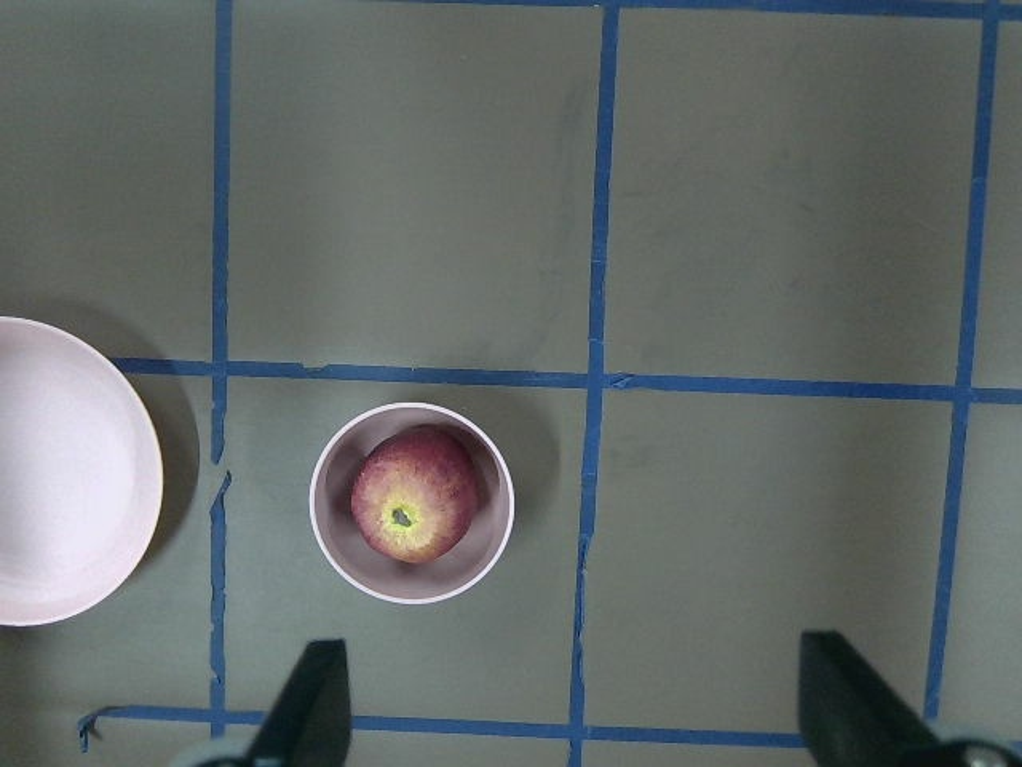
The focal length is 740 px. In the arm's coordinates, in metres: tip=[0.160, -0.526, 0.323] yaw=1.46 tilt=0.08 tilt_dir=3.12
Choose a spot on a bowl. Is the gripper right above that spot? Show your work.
Bowl: at (388, 579)
Where the gripper would land: (542, 464)
Offset right in the picture ≈ -0.095 m
Offset up in the picture ≈ -0.064 m
Picture right, in the arm's axes = (cos(yaw), sin(yaw)) = (cos(1.46), sin(1.46)) = (0.111, 0.994)
Picture up, in the arm's axes = (-sin(yaw), cos(yaw)) = (-0.994, 0.111)
Move = offset right × picture right + offset up × picture up = -0.095 × (0.111, 0.994) + (-0.064) × (-0.994, 0.111) = (0.053, -0.102) m
Target = tip + move = (0.160, -0.526) + (0.053, -0.102) = (0.213, -0.628) m
Distance to move = √(0.053² + (-0.102)²) = 0.115 m
Lined up (within 0.02 m)? 0.115 ≥ 0.02, so no
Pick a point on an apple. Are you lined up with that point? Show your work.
Apple: at (417, 486)
Where the gripper would land: (542, 464)
Offset right in the picture ≈ -0.071 m
Offset up in the picture ≈ -0.003 m
Picture right, in the arm's axes = (cos(yaw), sin(yaw)) = (cos(1.46), sin(1.46)) = (0.111, 0.994)
Picture up, in the arm's axes = (-sin(yaw), cos(yaw)) = (-0.994, 0.111)
Move = offset right × picture right + offset up × picture up = -0.071 × (0.111, 0.994) + (-0.003) × (-0.994, 0.111) = (-0.005, -0.071) m
Target = tip + move = (0.160, -0.526) + (-0.005, -0.071) = (0.155, -0.597) m
Distance to move = √((-0.005)² + (-0.071)²) = 0.071 m
Lined up (within 0.02 m)? 0.071 ≥ 0.02, so no
